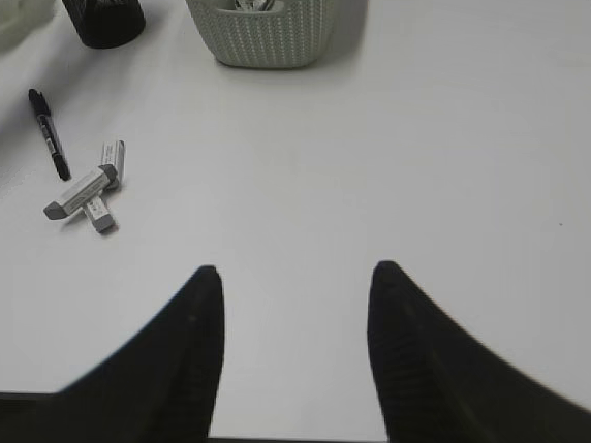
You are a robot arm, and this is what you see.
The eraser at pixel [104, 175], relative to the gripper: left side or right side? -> left
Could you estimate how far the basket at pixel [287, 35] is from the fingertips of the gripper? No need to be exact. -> About 0.41 m.
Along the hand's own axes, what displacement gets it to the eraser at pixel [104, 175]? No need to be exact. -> 0.16 m to the left, then 0.09 m down, then 0.30 m forward.
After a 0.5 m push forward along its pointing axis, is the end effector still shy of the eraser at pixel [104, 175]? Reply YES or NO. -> NO.
